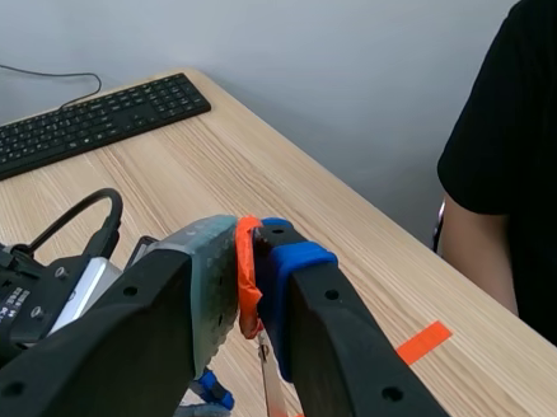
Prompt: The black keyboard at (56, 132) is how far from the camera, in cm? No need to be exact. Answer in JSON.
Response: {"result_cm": 73}

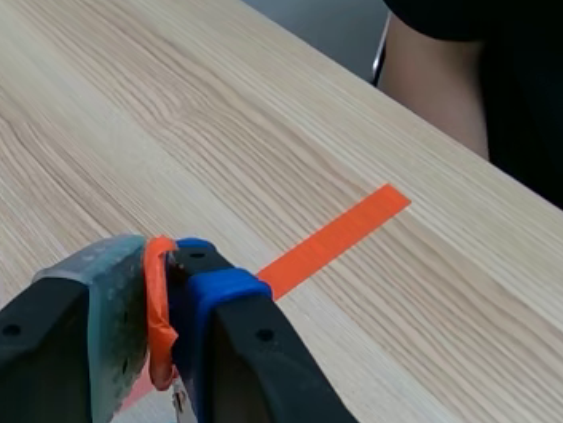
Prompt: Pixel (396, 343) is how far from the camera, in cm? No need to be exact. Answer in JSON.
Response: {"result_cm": 32}

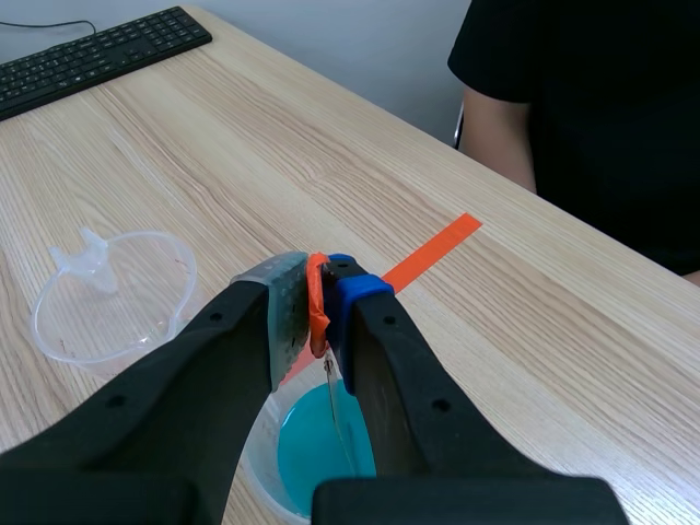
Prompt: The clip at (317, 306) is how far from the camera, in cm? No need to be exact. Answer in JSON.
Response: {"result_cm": 12}

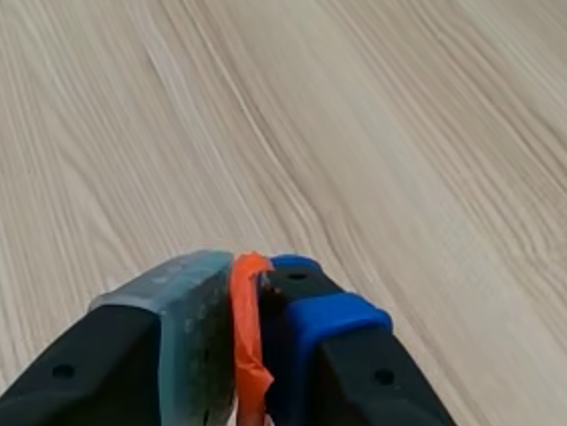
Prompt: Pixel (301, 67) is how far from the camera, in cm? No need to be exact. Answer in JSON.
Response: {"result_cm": 45}

